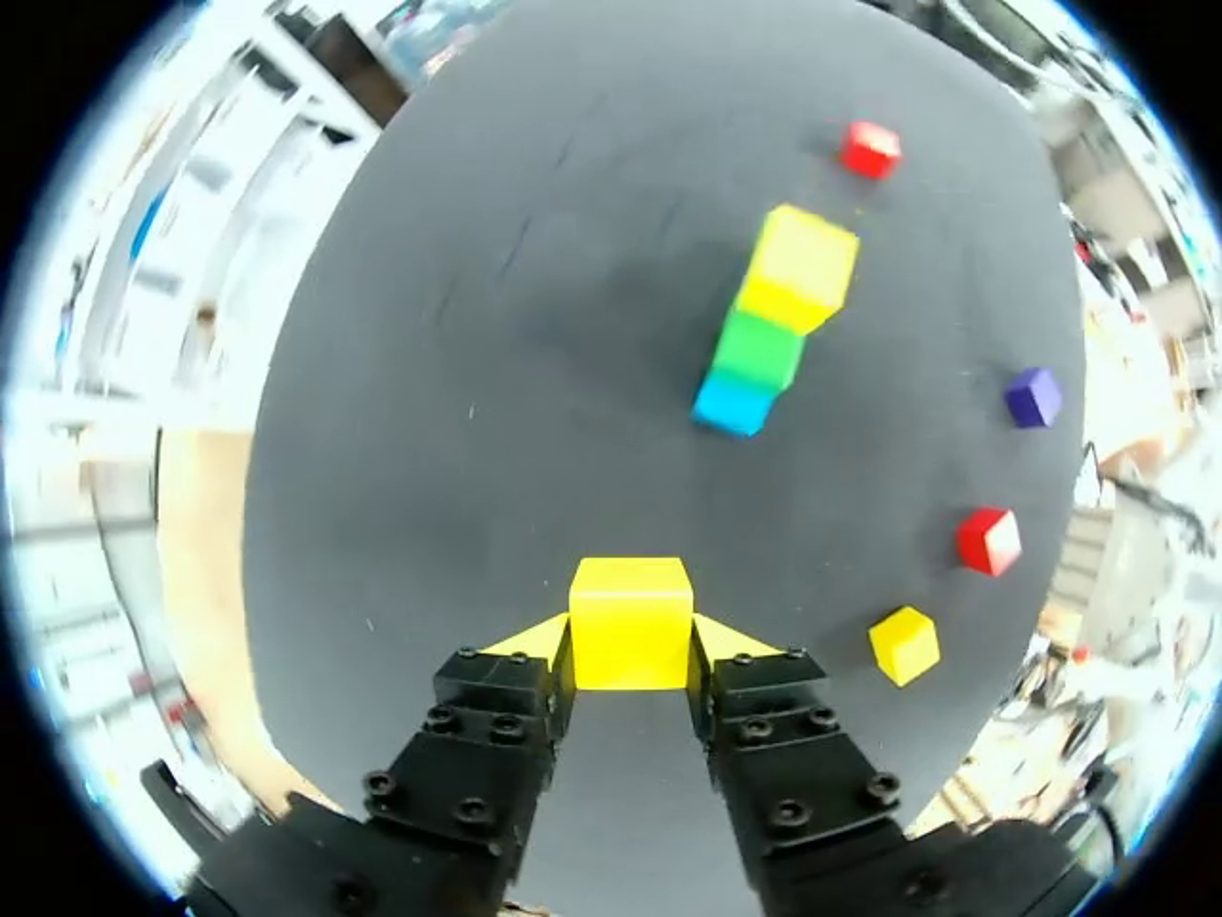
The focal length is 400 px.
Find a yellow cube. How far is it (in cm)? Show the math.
Location: (631, 616)
Endpoints: (569, 624), (692, 624)
Size in the image = 692 - 569 = 123 px
Physical size ~ 3.2 cm
Distance = focal length * physical size / size in the image = 400 * 3.2 / 123 = 10.4 cm
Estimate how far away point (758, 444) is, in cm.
19.9
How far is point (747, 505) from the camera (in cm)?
20.0
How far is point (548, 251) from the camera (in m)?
0.209
